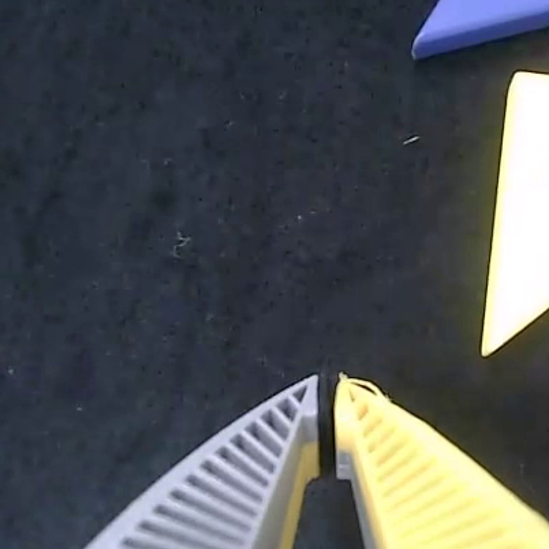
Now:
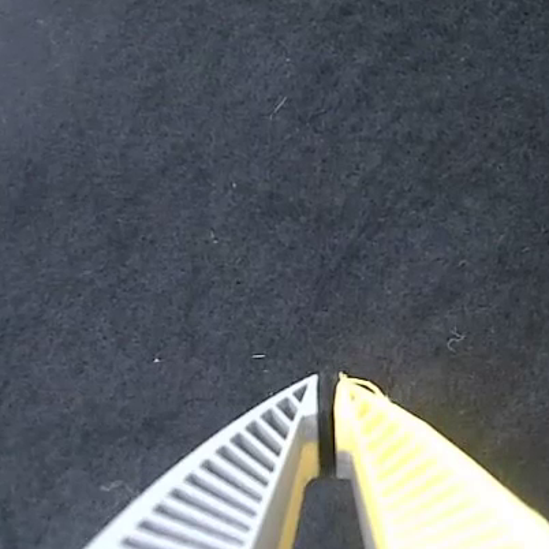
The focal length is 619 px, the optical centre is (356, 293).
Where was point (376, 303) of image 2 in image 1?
[97, 240]
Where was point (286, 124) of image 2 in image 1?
out of view
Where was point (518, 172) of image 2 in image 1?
[203, 45]
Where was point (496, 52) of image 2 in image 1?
out of view
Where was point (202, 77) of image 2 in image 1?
out of view
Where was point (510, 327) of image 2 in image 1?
[242, 212]
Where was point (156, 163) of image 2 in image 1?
out of view
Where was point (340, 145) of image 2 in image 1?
[4, 83]
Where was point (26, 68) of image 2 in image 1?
out of view
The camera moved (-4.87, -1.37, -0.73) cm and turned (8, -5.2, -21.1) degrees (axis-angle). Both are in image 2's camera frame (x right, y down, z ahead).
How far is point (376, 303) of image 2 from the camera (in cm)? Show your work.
In image 1: (97, 240)
Lens distortion: small
With the camera's turn undone = (97, 240) rotated by (-8, 5.2, 21.1) degrees = (181, 249)
Disparity in x = 181 − 376 = -195 px
Pixels from centre = 181 − 356 = -175 px
Depth = (focal length × move right − pixels from centre × move ahead) / disparity = (619 × (-4.87) − (-175) × (-0.73)) / (-195) = (-3014.53 − 127.75) / (-195) = -3142.28 / (-195) = 16.1 cm
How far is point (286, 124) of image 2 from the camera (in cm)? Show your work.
In image 1: out of view, so can't triangulate
Depth by eye ≈ 18.1 cm
